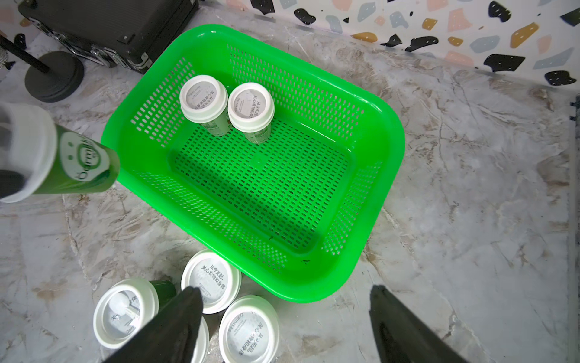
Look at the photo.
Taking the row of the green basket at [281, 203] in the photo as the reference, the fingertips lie below it.
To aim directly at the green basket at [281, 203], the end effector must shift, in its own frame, down.
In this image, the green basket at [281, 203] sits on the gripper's left.
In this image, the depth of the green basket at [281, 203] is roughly 34 centimetres.
